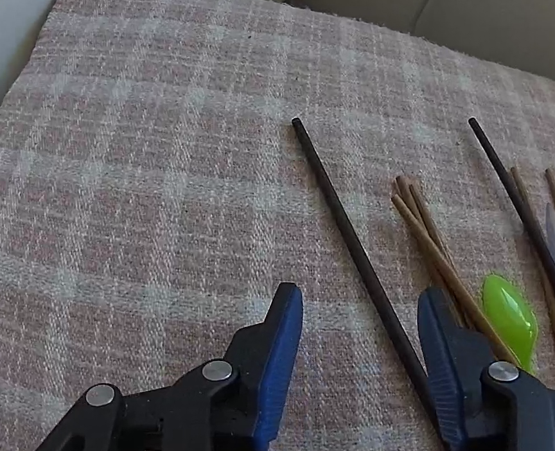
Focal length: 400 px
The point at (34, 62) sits 175mm from the camera.
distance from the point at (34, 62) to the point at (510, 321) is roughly 268mm
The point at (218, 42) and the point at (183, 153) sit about 73mm from each other.
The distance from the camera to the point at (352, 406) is 129mm.
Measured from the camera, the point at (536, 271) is 162mm away.
